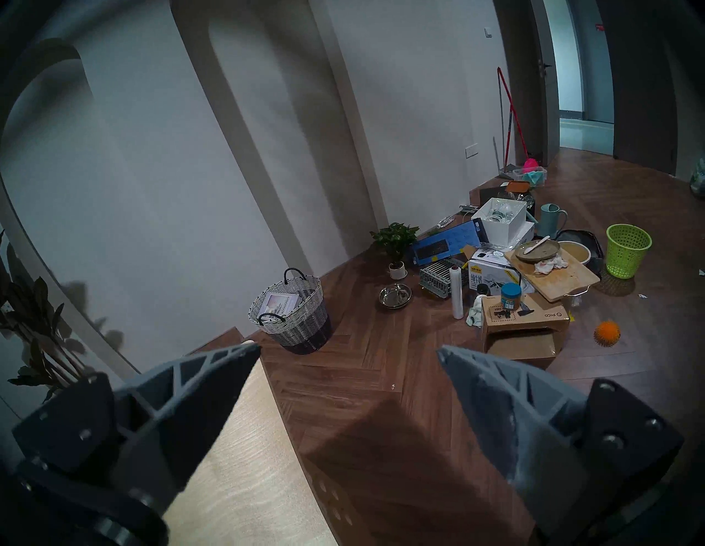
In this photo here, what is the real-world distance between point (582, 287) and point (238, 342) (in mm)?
1906

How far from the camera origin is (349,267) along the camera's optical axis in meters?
2.072

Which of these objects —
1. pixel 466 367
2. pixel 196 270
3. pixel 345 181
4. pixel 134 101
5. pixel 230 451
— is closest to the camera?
pixel 466 367

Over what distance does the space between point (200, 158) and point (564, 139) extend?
4.103 meters

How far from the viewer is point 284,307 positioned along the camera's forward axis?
1.364m

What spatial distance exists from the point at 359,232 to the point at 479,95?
168.5 centimetres

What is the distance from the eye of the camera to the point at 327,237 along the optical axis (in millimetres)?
2007

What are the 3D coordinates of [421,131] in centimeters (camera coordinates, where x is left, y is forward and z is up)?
(-51.7, 181.5, 99.7)

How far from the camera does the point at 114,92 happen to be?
95.9cm

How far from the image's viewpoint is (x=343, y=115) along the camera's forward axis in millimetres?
1718

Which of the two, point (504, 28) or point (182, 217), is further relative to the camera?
point (504, 28)

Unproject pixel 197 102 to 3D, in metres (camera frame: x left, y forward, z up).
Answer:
(0.735, 1.166, 0.829)

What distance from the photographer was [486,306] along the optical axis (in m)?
1.105

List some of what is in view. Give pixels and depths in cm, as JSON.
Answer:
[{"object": "floor clutter", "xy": [533, 266], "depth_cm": 111.0}]

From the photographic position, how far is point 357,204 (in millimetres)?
2020

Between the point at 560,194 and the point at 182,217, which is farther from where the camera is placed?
the point at 560,194

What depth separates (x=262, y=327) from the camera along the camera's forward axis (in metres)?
1.317

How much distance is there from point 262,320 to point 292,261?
69.4 centimetres
